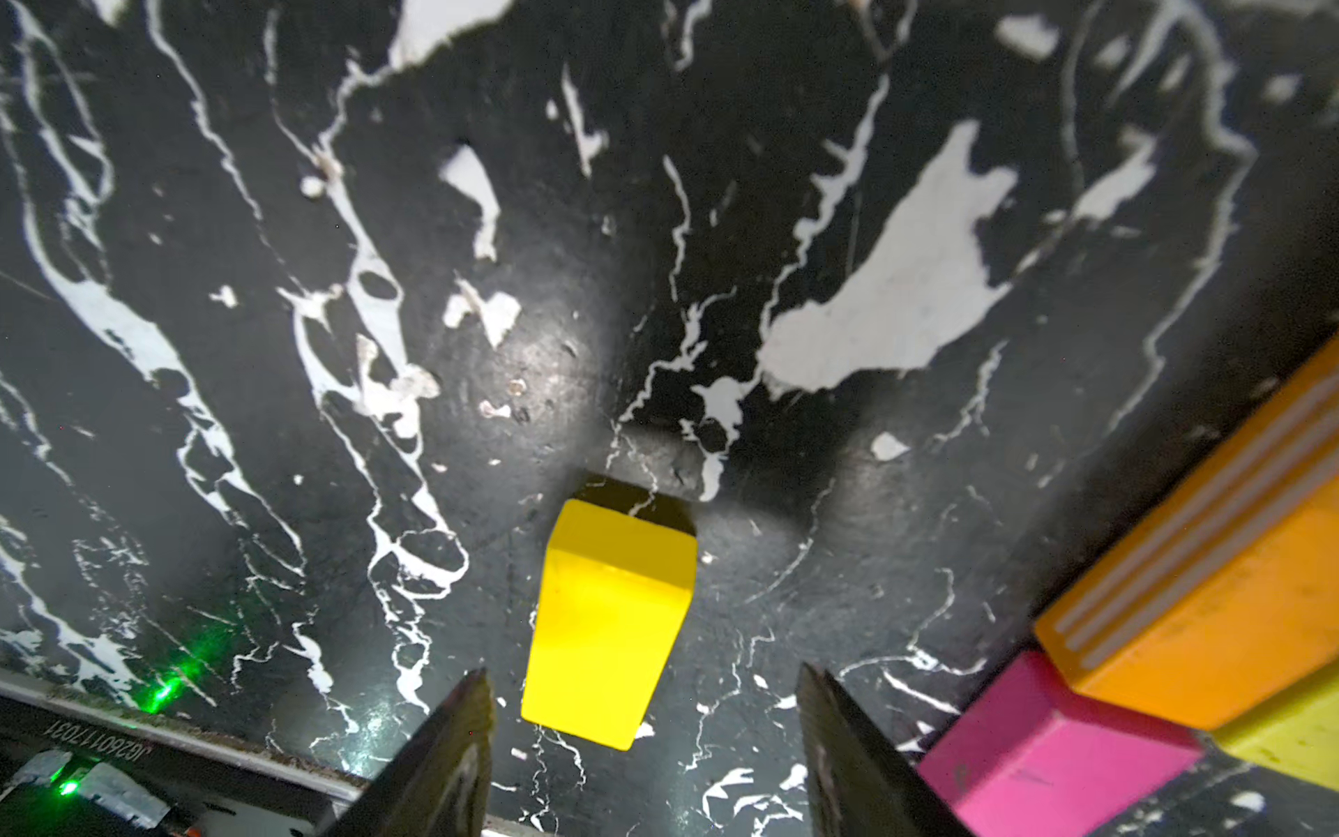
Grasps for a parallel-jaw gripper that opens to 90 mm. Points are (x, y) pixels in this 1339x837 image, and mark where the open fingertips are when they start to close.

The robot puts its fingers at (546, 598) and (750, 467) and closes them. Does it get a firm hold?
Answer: No

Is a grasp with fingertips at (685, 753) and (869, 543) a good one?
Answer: No

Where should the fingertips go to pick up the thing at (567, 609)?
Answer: [[504, 587], [709, 650]]

